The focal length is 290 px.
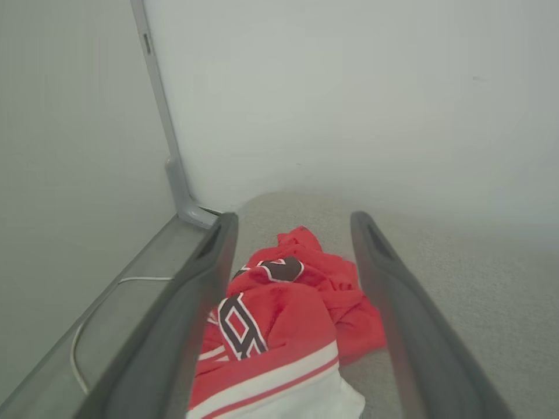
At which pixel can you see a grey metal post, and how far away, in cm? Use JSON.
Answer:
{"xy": [161, 117], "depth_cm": 68.4}

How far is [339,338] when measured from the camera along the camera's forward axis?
0.240 meters

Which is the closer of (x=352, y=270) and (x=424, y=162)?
(x=352, y=270)

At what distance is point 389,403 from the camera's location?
231 mm

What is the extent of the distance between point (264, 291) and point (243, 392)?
2.65 inches

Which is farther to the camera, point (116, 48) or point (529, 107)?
point (116, 48)

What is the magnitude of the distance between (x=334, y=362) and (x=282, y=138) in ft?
1.587

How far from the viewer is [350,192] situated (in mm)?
623

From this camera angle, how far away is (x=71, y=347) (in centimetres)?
63.1

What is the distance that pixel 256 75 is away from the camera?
1.806 ft

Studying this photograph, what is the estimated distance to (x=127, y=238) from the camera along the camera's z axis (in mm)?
720

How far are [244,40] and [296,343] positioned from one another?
20.53 inches

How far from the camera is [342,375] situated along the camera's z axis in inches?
9.87

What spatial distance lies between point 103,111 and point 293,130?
0.361 m

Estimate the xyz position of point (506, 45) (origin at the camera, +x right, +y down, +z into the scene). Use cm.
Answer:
(31.9, -23.2, 35.7)

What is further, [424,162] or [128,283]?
[128,283]

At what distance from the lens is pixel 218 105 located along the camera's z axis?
0.634 meters

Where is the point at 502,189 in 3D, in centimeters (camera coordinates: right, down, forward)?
(40.3, -3.6, 47.5)
